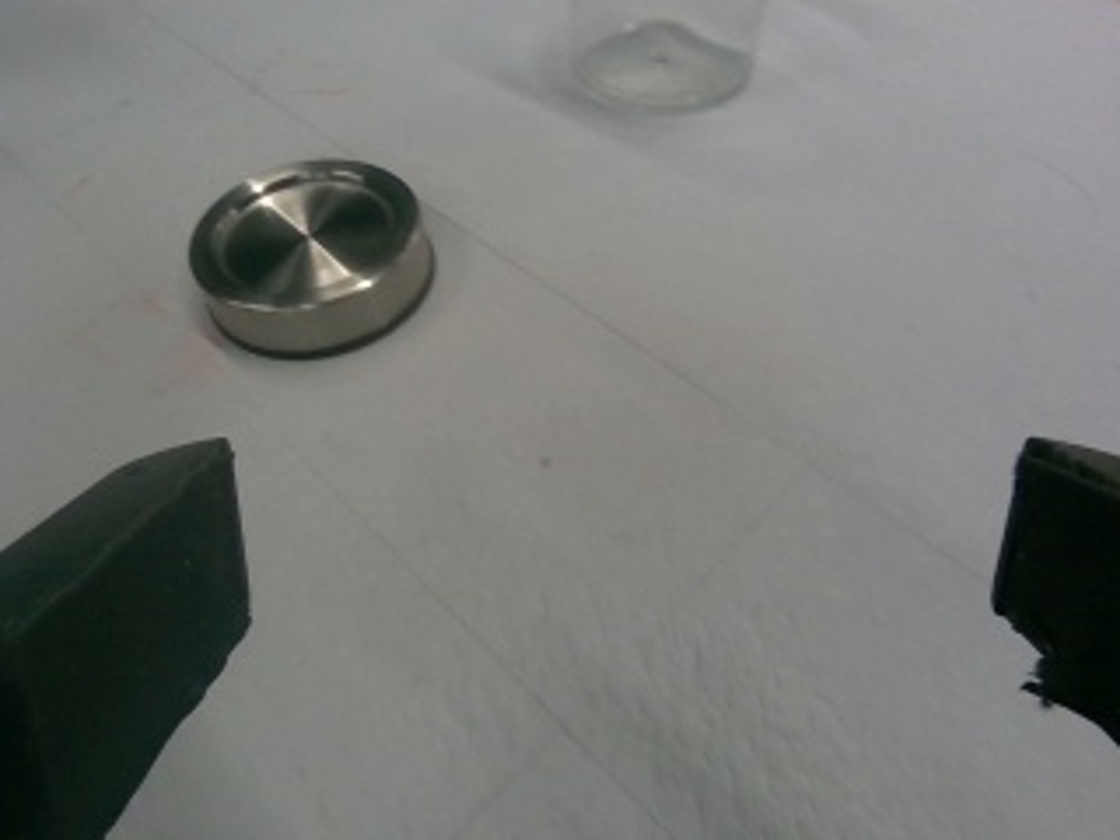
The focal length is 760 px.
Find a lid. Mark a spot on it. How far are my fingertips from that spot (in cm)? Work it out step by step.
Where the fingertips would meet: pixel (608, 463), depth ~ 11.2 cm
Lid: pixel (316, 257), depth ~ 22.7 cm
Forward = object depth - fingertip depth = 22.7 - 11.2 = 11.5 cm
Right of the fingertips ~ -7.8 cm
Down from the fingertips ~ -5.5 cm
Total distance = sqrt(forward**2 + right**2 + down**2) = sqrt(11.5**2 + (-7.8)**2 + (-5.5)**2) = 14.9 cm
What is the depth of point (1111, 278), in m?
0.23
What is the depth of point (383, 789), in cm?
15.6
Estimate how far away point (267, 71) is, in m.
0.33
